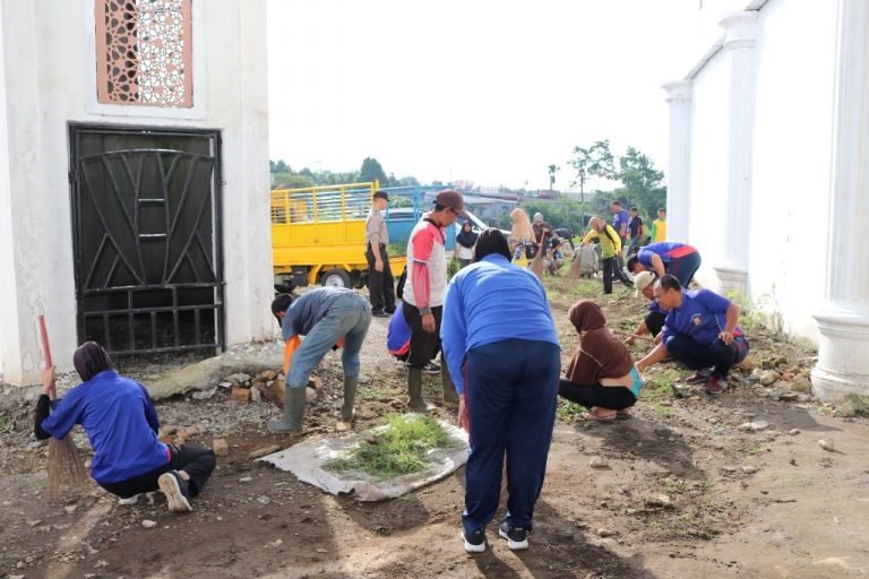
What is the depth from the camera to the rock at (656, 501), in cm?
462.9
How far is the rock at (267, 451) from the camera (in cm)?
579.3
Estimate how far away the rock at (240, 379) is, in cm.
688.9
